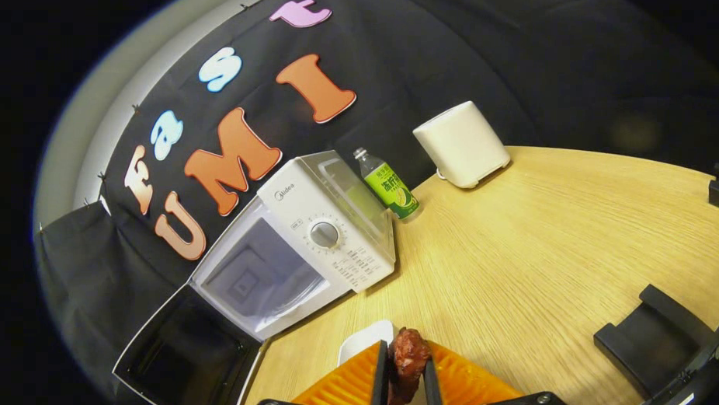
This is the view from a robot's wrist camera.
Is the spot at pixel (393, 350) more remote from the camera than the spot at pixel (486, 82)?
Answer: No
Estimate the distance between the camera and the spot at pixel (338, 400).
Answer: Roughly 6.5 cm
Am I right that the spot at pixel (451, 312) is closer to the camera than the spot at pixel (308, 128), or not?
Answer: Yes
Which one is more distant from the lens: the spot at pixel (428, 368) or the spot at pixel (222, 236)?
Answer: The spot at pixel (222, 236)
